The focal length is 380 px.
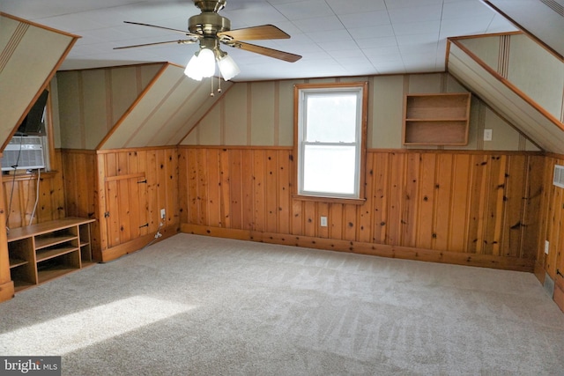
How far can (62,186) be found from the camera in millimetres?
4145

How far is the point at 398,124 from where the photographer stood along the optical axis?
4.10 meters

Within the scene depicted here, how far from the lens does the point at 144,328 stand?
266 centimetres

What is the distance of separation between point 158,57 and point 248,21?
1.37 metres

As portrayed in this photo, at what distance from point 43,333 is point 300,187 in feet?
9.57

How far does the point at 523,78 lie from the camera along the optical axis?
2.50 m

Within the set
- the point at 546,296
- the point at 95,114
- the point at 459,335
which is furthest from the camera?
the point at 95,114

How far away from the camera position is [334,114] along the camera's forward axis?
4391 mm

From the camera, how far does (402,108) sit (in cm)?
406

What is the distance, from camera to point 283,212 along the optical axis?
4734mm

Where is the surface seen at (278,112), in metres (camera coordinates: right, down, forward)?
(-0.05, -0.92, 4.60)

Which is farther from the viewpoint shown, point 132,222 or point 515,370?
point 132,222

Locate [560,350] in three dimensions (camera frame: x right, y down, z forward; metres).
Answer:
(1.75, 1.03, 2.39)

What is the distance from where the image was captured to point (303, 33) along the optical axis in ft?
8.19

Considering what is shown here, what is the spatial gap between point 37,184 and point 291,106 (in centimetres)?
285

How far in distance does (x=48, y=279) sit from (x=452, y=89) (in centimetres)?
435

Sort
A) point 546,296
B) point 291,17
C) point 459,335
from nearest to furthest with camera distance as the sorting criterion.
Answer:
point 291,17, point 459,335, point 546,296

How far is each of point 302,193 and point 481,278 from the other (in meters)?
2.09

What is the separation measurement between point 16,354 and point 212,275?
167 cm

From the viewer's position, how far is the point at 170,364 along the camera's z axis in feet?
7.35

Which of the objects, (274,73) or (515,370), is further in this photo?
(274,73)

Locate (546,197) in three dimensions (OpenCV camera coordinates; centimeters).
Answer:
(246, 9, 351)

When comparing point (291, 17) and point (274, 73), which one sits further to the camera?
point (274, 73)
